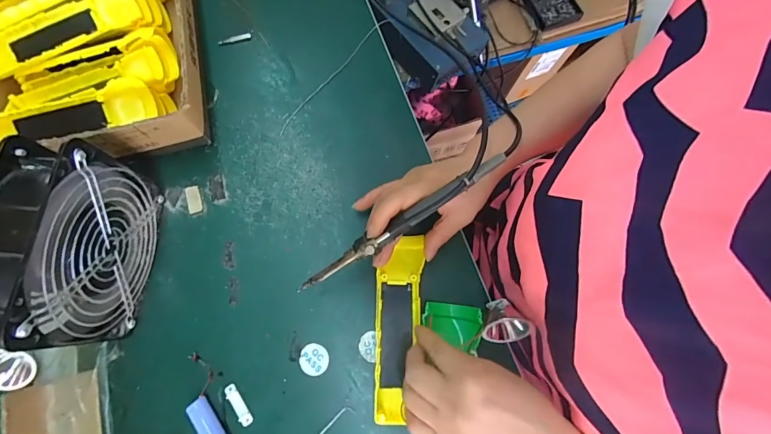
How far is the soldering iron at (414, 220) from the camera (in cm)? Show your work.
Edges: (302, 288), (506, 158)
Actual size across the line of sight ≈ 20.2 cm
Size in the image = √((506 - 302)² + (288 - 158)²) = 242 px
Focal length ≈ 390 px
Distance from the camera = focal length × actual size / size in the image = 390 × 20.2 / 242 = 32.6 cm
